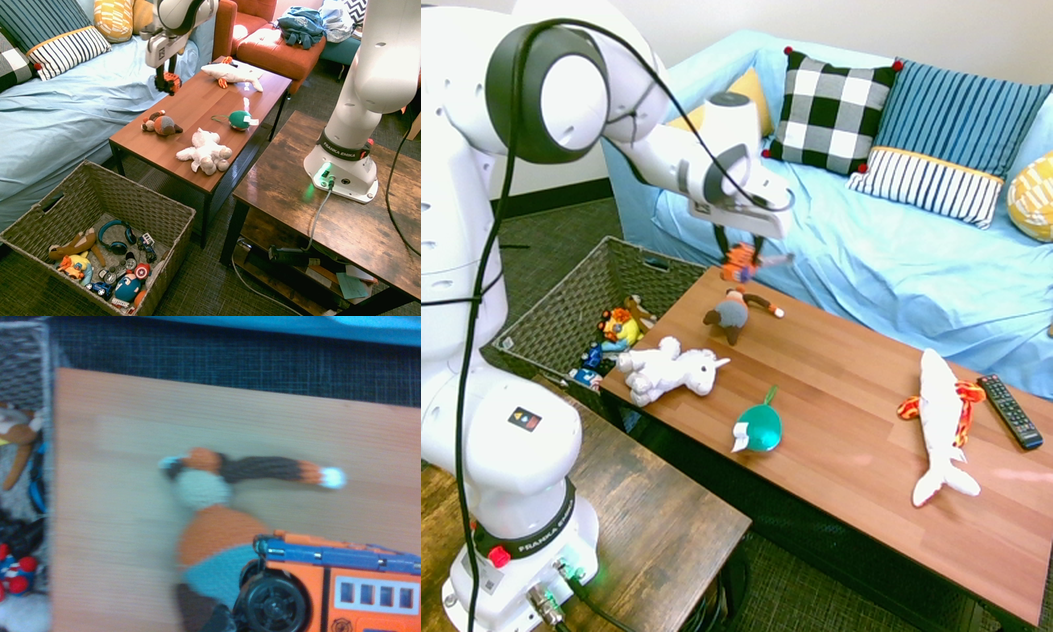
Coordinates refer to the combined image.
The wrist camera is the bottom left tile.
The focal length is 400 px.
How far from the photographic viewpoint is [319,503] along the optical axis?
334 mm

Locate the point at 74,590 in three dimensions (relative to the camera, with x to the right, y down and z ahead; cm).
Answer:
(-11.5, 10.1, 33.9)

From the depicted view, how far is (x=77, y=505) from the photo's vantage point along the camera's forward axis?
344mm

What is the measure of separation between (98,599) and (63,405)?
6.64 inches

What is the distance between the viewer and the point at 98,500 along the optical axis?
1.126ft

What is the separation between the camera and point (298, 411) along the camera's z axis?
346 mm

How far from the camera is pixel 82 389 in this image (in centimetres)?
35.0

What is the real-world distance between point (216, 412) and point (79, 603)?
20.0 centimetres

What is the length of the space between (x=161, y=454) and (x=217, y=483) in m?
0.055

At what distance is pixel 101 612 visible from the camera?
33.6 centimetres

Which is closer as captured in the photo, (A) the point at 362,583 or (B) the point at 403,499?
(A) the point at 362,583

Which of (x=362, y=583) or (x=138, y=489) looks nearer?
(x=362, y=583)

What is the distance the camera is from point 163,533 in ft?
1.110

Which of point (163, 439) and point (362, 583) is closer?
point (362, 583)

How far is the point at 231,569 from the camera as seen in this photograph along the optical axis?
0.992 feet

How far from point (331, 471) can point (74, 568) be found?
0.232m

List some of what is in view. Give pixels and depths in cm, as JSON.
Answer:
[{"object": "plush bird", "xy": [210, 514], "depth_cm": 32.0}]

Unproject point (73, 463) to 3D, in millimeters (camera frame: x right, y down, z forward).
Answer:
(-119, -6, 346)
